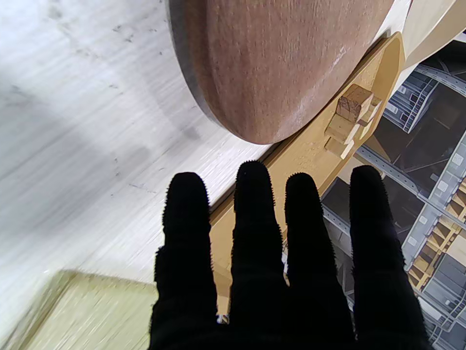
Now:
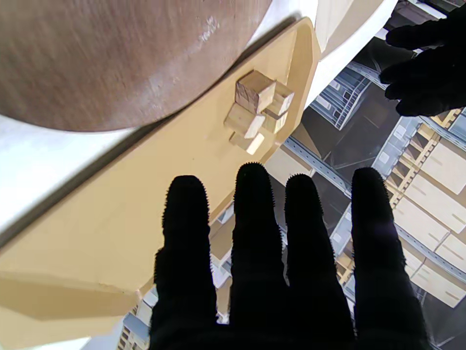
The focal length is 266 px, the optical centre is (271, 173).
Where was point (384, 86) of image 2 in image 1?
[453, 86]
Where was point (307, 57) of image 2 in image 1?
[393, 67]
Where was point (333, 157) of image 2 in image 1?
[403, 161]
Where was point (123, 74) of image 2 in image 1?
[290, 98]
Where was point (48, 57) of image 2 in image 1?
[265, 91]
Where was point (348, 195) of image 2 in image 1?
[421, 198]
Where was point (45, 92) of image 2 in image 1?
[256, 115]
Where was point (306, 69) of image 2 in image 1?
[391, 78]
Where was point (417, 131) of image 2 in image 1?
out of view
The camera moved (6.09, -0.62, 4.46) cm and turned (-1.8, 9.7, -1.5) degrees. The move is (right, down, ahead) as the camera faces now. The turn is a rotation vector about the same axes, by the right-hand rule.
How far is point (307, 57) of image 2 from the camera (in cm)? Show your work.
Match in image 1: (393, 67)
Lens distortion: small
With the camera's turn undone = (393, 67) rotated by (1.8, -9.7, 1.5) degrees = (346, 66)
Parallax in x = 346 - 307 = 39 px
Pixels from centre = 346 - 271 = 75 px
Depth = (focal length · move right - pixels from centre · move ahead) / parallax = (266 · 6.09 - 75 · 4.46) / 39 = (1619.94 - 334.5) / 39 = 1285.44 / 39 = 33.0 cm
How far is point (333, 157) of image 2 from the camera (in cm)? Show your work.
Match in image 1: (403, 161)
Lens distortion: small
With the camera's turn undone = (403, 161) rotated by (1.8, -9.7, 1.5) degrees = (351, 156)
Parallax in x = 351 - 333 = 18 px
Pixels from centre = 351 - 271 = 80 px
Depth = (focal length · move right - pixels from centre · move ahead) / parallax = (266 · 6.09 - 80 · 4.46) / 18 = (1619.94 - 356.8) / 18 = 1263.14 / 18 = 70.2 cm
